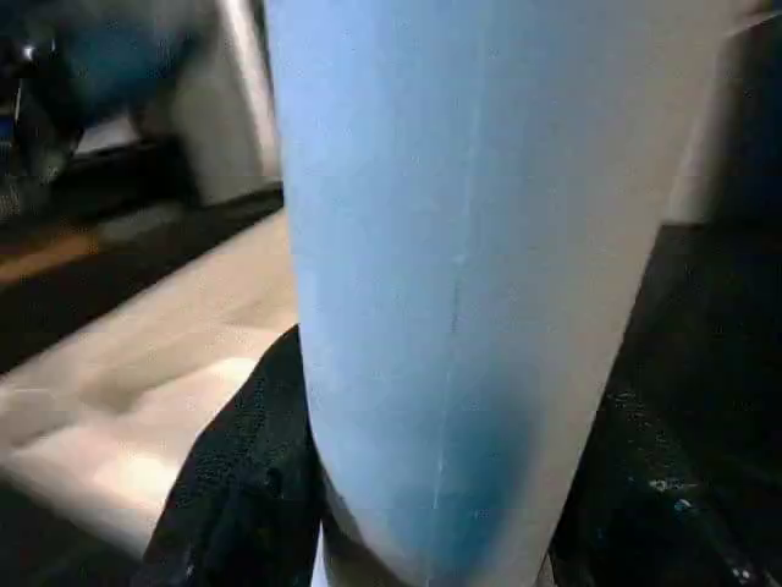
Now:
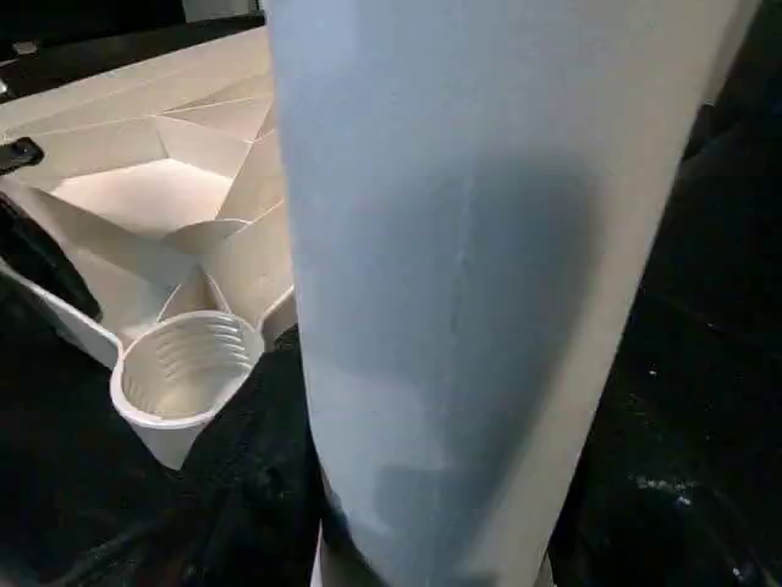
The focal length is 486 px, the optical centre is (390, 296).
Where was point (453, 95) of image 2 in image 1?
out of view
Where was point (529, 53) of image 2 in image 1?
out of view
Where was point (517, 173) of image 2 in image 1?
out of view
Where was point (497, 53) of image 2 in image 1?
out of view
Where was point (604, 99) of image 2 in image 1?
out of view
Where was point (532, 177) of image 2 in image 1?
out of view
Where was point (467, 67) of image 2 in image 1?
out of view
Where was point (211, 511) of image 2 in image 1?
on the gripper
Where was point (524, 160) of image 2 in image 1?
out of view
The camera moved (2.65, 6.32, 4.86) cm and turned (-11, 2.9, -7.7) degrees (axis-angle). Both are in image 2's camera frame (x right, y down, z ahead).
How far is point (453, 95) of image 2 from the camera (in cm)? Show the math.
Same point in image 1: out of view, so can't triangulate
Depth ≈ 4.1 cm
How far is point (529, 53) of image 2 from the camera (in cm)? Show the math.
Same point in image 1: out of view, so can't triangulate
Depth ≈ 3.9 cm
